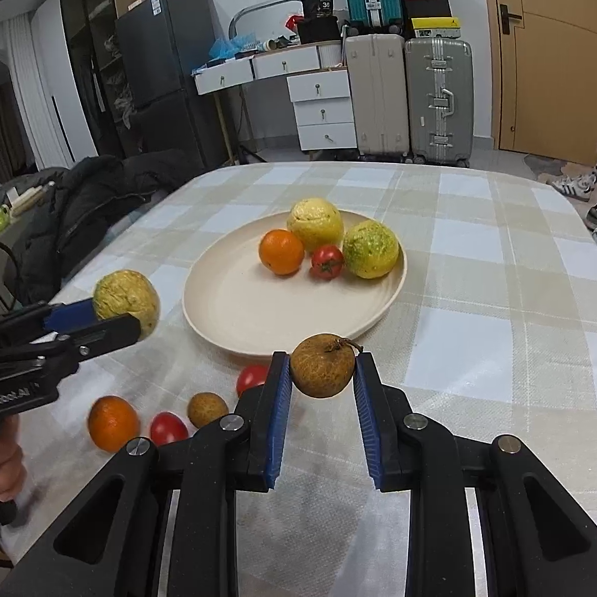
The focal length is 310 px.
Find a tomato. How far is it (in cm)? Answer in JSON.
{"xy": [327, 262], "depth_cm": 26.0}
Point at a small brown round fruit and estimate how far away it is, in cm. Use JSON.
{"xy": [323, 365], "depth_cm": 10.8}
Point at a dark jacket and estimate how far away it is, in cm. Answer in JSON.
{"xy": [103, 210], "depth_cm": 65.4}
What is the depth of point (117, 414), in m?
0.162
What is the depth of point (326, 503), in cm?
14.1
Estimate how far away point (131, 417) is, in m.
0.171
